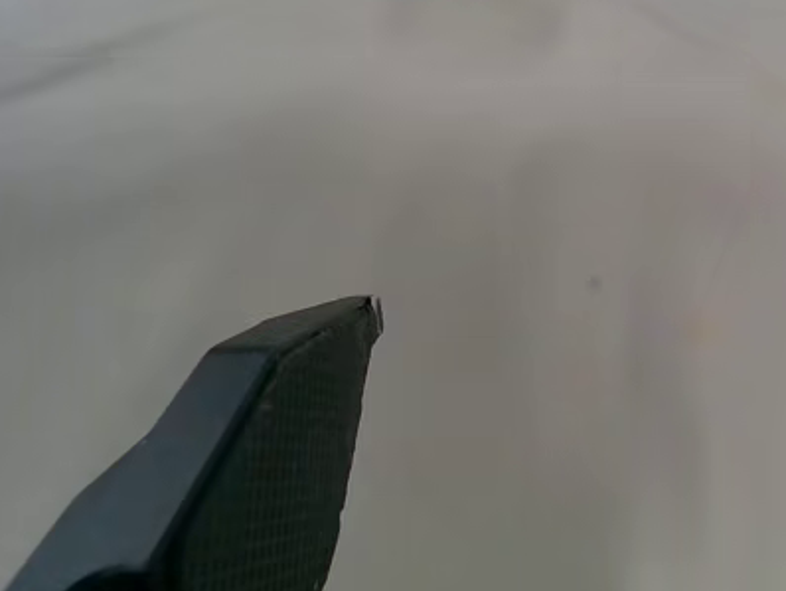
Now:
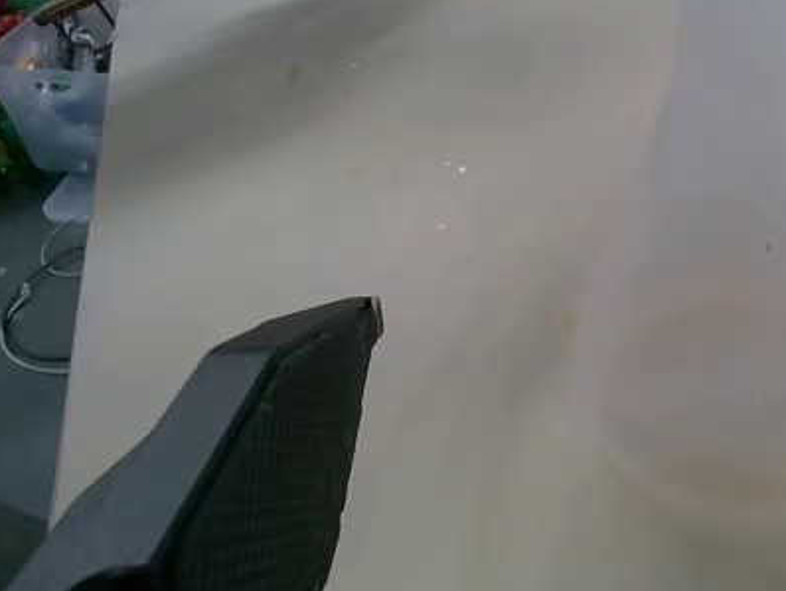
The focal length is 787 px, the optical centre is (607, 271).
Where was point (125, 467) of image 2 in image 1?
on the gripper
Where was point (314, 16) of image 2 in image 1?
out of view
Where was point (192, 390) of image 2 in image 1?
on the gripper
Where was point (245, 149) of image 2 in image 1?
out of view
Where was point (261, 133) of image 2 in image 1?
out of view
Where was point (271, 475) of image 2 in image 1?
on the gripper
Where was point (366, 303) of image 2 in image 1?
on the gripper
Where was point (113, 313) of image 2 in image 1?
out of view
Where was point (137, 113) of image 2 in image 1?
out of view
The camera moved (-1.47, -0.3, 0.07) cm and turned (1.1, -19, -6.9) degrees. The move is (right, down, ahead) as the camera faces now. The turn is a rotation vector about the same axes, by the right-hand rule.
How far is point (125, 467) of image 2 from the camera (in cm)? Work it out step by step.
Same point in image 1: it moves with the camera, so can't triangulate
Depth ≈ 6.2 cm
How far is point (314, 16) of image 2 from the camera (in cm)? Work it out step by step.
Same point in image 1: out of view, so can't triangulate
Depth ≈ 42.0 cm
